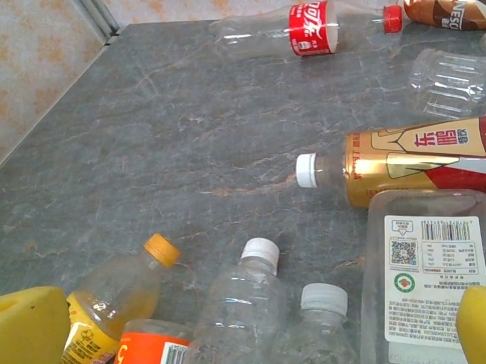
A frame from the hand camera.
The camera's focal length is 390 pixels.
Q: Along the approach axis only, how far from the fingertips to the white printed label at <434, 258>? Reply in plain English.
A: The remaining forward travel before the fingers are even with the white printed label at <434, 258> is 0.130m.
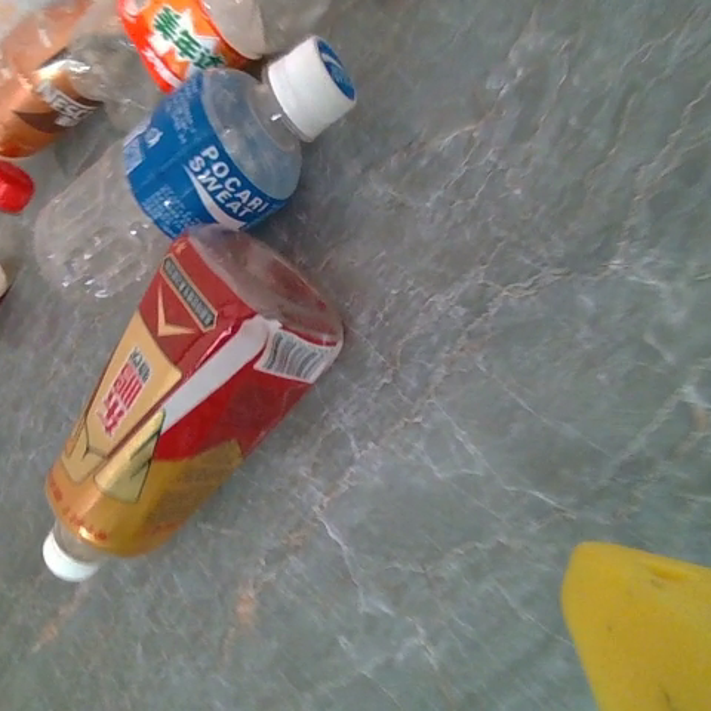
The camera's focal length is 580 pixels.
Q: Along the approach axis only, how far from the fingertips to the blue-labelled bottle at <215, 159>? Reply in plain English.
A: The remaining forward travel before the fingers are even with the blue-labelled bottle at <215, 159> is 0.157m.
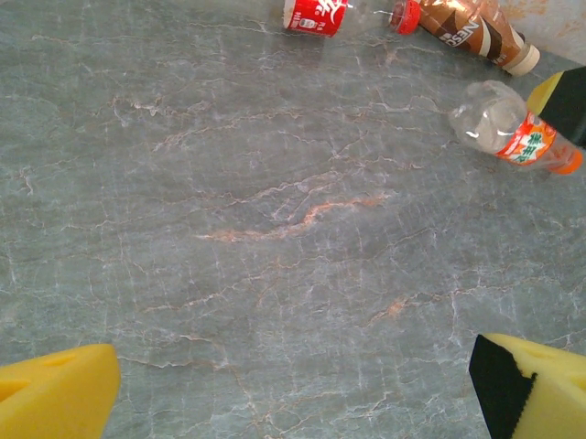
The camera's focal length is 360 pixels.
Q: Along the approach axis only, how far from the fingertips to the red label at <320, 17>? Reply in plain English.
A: The remaining forward travel before the fingers are even with the red label at <320, 17> is 0.296m.
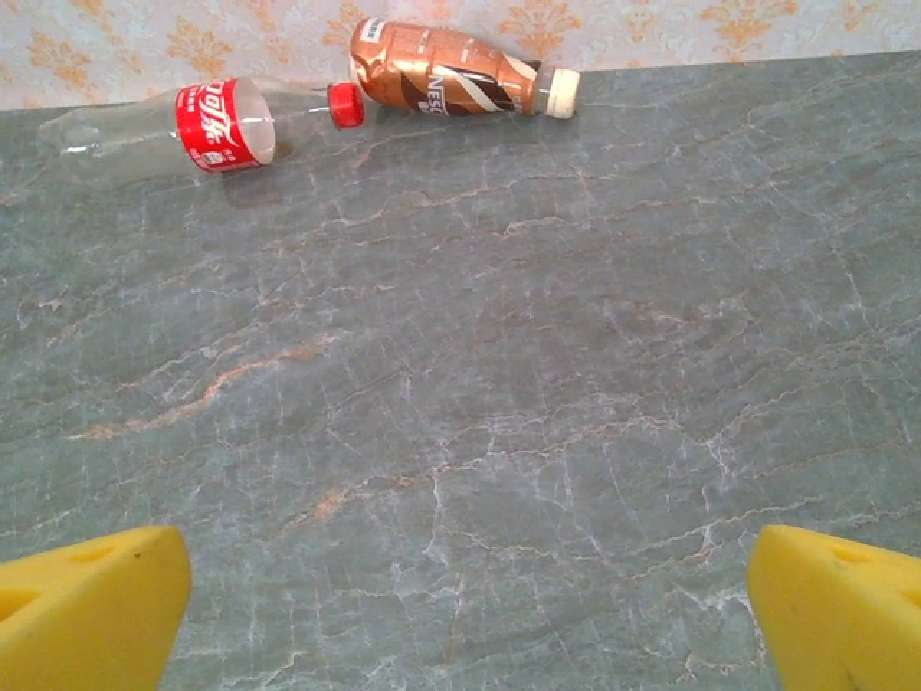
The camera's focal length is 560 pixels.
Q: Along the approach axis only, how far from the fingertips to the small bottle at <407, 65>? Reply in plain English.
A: The remaining forward travel before the fingers are even with the small bottle at <407, 65> is 0.369m.
